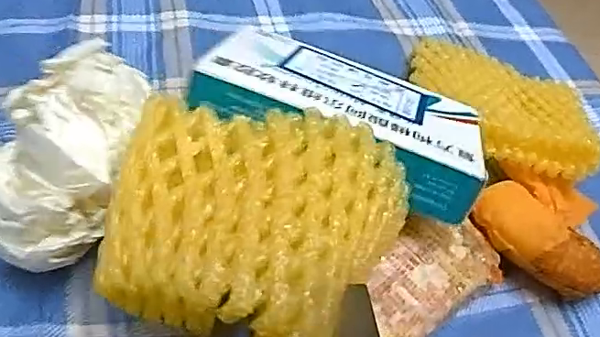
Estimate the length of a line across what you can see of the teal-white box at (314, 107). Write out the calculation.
Real size ≈ 8.8 cm
Endpoints: (199, 60), (486, 177)
Apparent size = sqrt((486 - 199)^2 + (177 - 60)^2) = 310 px
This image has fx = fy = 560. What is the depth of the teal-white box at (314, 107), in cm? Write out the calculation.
Depth = focal length * real size / apparent size = 560 * 8.8 / 310 = 15.9 cm
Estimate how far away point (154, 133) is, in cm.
12.6
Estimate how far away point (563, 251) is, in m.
0.171
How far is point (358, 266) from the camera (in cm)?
12.6
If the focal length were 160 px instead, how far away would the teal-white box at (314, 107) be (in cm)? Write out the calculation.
Depth = focal length * real size / apparent size = 160 * 8.8 / 310 = 4.5 cm
